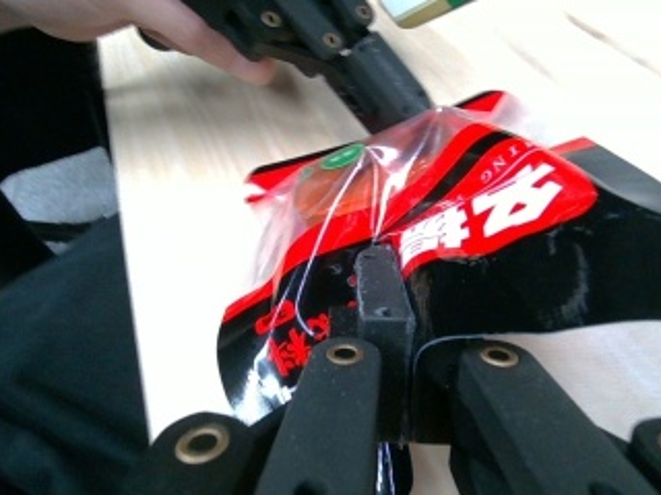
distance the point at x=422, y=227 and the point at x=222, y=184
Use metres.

0.142 metres

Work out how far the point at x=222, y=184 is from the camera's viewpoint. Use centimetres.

21.2 centimetres

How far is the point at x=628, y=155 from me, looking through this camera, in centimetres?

15.3 centimetres

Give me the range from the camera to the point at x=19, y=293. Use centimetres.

26.7 centimetres

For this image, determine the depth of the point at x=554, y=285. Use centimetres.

7.1 centimetres

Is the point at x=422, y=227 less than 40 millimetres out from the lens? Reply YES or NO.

NO

